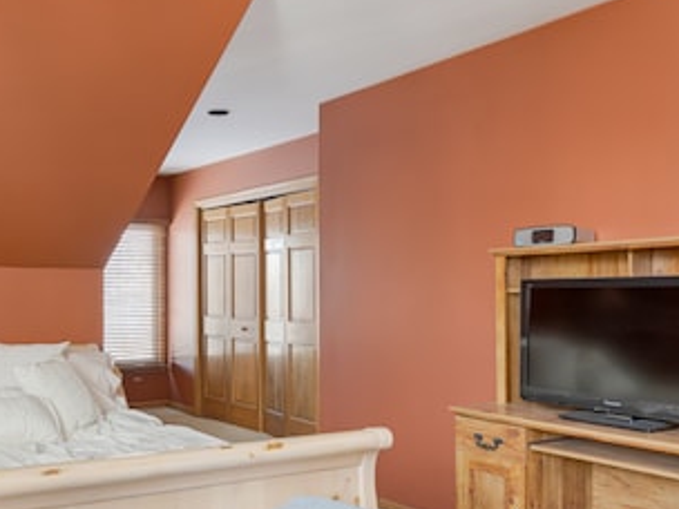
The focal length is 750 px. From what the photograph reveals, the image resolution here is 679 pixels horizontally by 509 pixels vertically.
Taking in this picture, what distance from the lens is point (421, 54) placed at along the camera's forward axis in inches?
157

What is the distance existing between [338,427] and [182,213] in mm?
3033

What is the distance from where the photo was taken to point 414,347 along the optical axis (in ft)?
13.6

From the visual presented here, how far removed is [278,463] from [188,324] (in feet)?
15.9

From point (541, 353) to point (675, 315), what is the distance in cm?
56

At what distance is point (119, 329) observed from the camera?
22.0ft

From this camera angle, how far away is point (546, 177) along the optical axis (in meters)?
3.64

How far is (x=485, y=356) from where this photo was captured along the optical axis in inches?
149

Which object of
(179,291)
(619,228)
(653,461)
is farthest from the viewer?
(179,291)

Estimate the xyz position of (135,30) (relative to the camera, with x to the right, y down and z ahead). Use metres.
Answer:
(-0.83, -0.91, 3.00)

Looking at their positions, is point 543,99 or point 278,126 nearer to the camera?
point 543,99

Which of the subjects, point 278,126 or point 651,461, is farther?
point 278,126

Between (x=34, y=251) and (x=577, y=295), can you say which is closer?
(x=577, y=295)

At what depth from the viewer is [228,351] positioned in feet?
20.9

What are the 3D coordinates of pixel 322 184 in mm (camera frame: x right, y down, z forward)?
(-124, -427, 4717)

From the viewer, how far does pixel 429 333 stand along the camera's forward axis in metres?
4.05

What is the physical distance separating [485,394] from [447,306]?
477 millimetres

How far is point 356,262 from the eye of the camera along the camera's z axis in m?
4.50

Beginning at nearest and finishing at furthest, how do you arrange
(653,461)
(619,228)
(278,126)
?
(653,461) → (619,228) → (278,126)

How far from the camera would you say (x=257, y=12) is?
3.29 metres

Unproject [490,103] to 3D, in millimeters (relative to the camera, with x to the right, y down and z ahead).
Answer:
(694, -716, 3861)

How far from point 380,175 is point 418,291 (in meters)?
0.71

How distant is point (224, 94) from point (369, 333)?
1630mm
